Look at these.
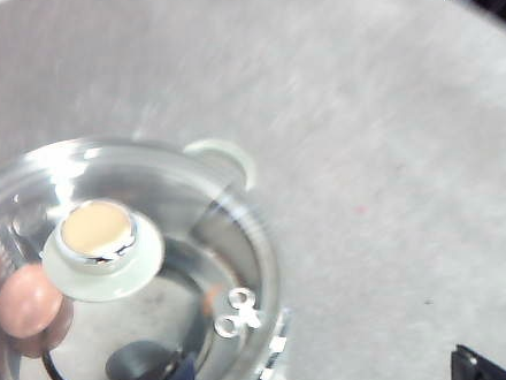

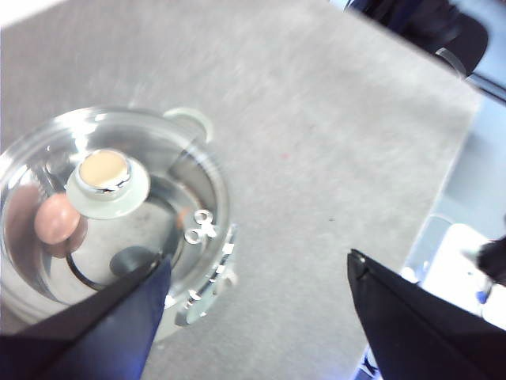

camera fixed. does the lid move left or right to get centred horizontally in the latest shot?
Right.

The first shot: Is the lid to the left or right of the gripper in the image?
Left.

